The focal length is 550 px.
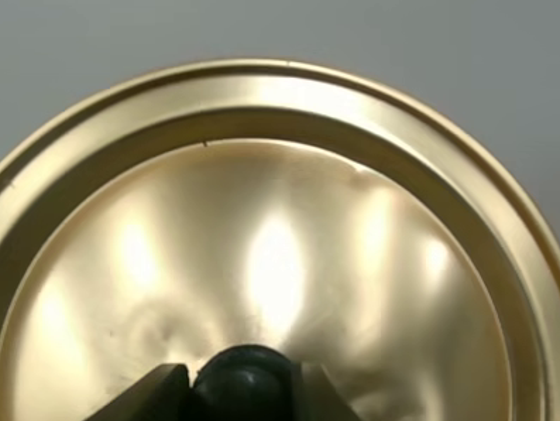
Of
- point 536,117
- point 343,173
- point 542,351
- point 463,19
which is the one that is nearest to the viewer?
point 542,351

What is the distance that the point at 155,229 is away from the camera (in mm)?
159

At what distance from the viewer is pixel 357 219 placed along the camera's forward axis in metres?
0.158

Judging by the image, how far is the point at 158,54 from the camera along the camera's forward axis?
267 mm

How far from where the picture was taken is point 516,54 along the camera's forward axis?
28.8cm

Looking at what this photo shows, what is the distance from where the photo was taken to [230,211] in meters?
0.159

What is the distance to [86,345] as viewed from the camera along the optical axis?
0.504 ft

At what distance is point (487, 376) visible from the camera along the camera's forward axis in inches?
5.83

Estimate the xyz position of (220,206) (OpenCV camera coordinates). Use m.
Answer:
(-0.017, -0.001, 0.160)

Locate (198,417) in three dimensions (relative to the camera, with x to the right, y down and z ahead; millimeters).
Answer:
(-17, 43, 113)

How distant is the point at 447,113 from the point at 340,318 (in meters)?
0.189

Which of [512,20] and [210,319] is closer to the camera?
[210,319]

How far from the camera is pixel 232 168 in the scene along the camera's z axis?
0.532 ft

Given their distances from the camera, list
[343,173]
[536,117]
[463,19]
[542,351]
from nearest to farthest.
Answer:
[542,351] < [343,173] < [463,19] < [536,117]

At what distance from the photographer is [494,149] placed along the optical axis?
32.3 cm

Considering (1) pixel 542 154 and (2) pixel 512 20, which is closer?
(2) pixel 512 20

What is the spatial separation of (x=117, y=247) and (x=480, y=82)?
0.221 meters

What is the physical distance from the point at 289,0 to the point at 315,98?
0.398 feet

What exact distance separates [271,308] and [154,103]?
0.067 meters

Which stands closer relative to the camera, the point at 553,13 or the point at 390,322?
the point at 390,322

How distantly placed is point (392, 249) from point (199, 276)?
0.182 ft

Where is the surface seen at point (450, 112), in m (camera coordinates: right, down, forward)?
(0.095, -0.054, 0.304)
